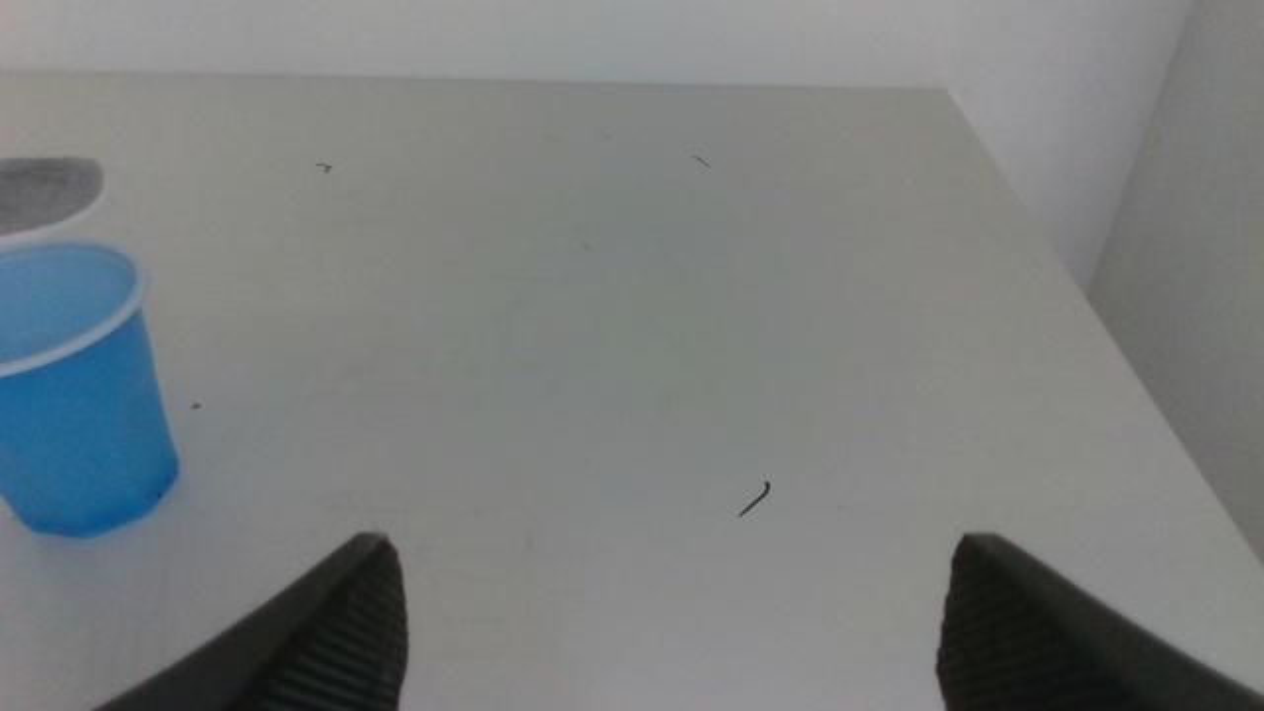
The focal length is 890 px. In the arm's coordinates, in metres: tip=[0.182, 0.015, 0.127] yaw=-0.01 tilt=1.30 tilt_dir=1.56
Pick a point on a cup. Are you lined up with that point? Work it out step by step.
Cup: pixel (89, 465)
Spot straight below the gripper: below the picture
Gap right in the picture ≈ -0.170 m
Gap up in the picture ≈ 0.123 m
Picture right, in the arm's axes = (cos(yaw), sin(yaw)) = (cos(-0.01), sin(-0.01)) = (1.000, -0.010)
Picture up, in the arm's axes = (-sin(yaw), cos(yaw)) = (0.010, 1.000)
Move = gap right × picture right + gap up × picture up = -0.170 × (1.000, -0.010) + 0.123 × (0.010, 1.000) = (-0.169, 0.125) m
Target = tip + move = (0.182, 0.015) + (-0.169, 0.125) = (0.013, 0.140) m
Length of the move = √((-0.169)² + 0.125²) = 0.210 m
Lined up (within 0.02 m)? 0.210 ≥ 0.02, so no
